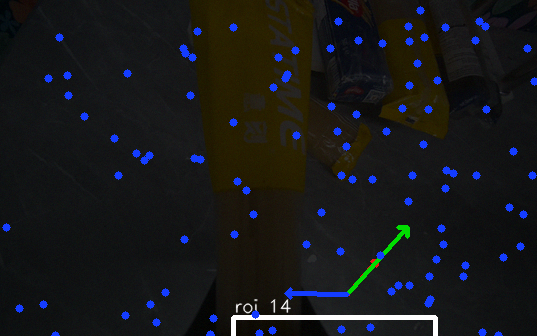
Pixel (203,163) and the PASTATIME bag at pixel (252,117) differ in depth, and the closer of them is the PASTATIME bag at pixel (252,117).
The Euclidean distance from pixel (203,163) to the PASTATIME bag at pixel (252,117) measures 20.8 cm.
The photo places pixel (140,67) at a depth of 31.1 cm.
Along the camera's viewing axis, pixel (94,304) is 20.7 cm out.
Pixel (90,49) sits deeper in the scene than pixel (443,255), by 4.7 cm.
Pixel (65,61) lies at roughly 30.0 cm from the camera.
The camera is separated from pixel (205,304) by 6.9 cm.
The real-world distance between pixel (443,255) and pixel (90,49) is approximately 62.1 cm.
